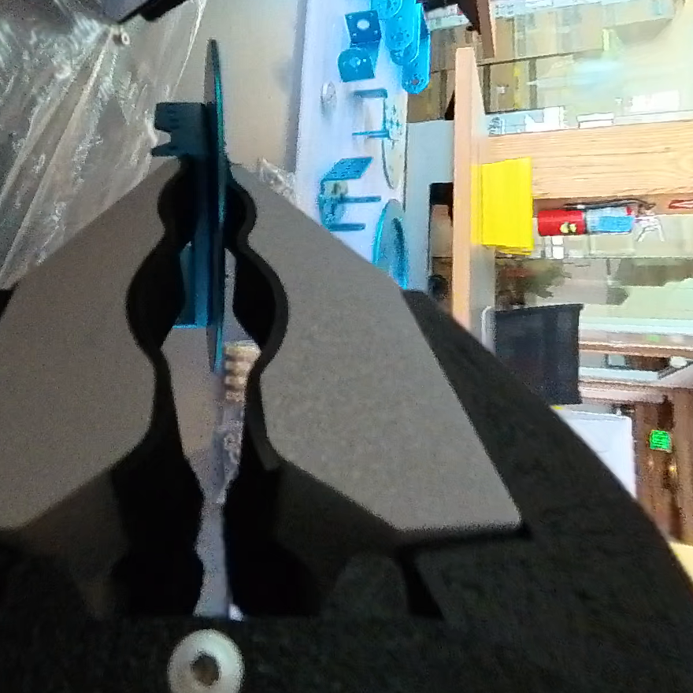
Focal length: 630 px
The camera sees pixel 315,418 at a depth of 3 in.
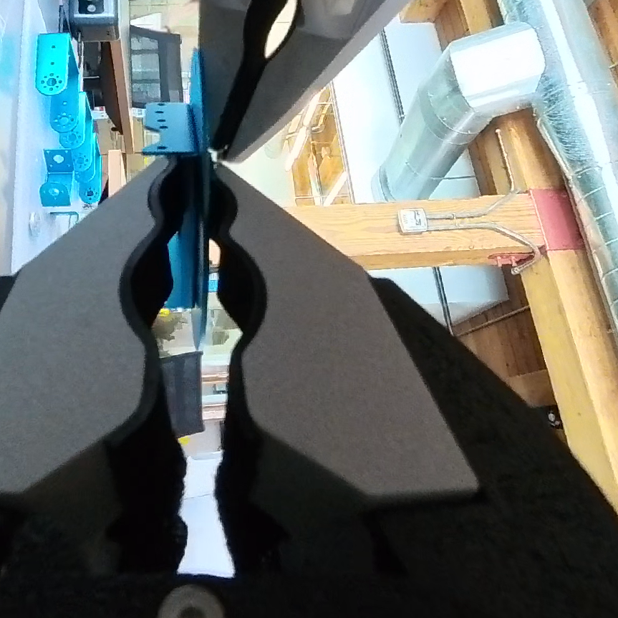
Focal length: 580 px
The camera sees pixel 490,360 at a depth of 201 in.
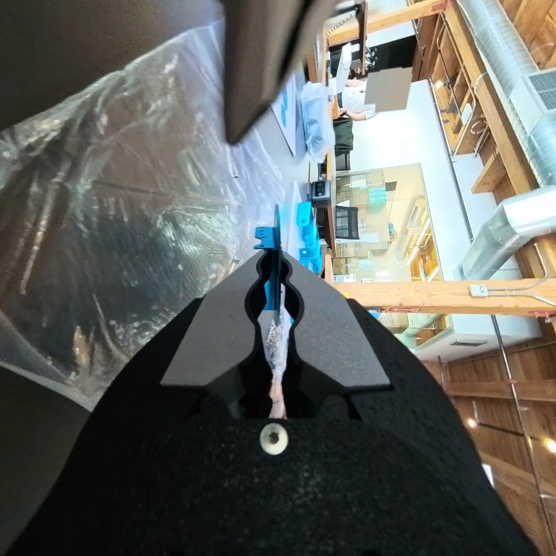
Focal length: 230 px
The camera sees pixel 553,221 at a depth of 84 in.
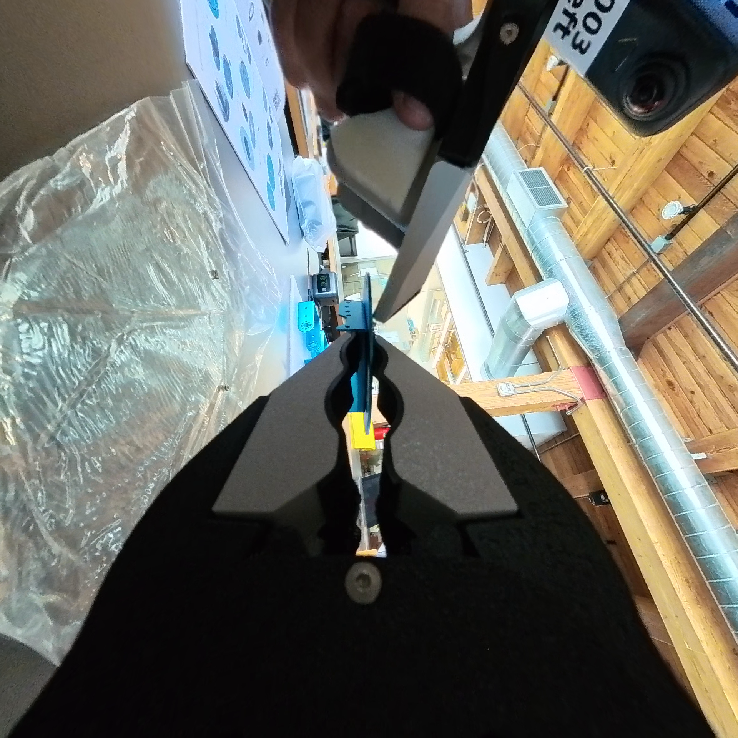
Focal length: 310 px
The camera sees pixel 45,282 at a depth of 4 in.
